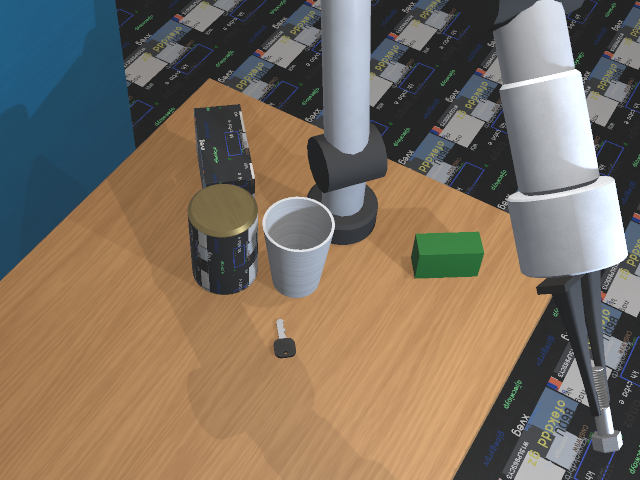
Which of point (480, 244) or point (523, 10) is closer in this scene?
point (523, 10)

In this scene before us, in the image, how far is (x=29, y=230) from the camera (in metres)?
1.37

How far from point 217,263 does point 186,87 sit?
1.23 meters

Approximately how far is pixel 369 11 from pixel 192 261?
0.33m

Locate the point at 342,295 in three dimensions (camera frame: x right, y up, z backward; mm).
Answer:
(25, -62, -1085)

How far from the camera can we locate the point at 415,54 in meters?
2.29

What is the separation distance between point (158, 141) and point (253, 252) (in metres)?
0.26

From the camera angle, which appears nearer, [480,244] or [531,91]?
[531,91]

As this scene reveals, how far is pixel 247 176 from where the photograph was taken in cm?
109.2

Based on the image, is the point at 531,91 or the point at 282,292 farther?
the point at 282,292

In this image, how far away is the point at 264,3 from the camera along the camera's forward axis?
94.00 inches

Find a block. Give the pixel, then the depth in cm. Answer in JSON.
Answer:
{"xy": [447, 255], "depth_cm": 107.6}

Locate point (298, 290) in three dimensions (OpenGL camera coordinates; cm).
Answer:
(-2.4, -5.6, -106.5)

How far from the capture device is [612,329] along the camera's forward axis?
5.965 feet

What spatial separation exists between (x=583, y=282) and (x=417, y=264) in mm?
396

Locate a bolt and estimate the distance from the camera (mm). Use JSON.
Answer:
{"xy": [604, 424], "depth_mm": 696}

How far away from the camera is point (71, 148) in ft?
4.52

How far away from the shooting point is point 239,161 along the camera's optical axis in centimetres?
110.6

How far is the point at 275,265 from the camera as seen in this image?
1.04 m
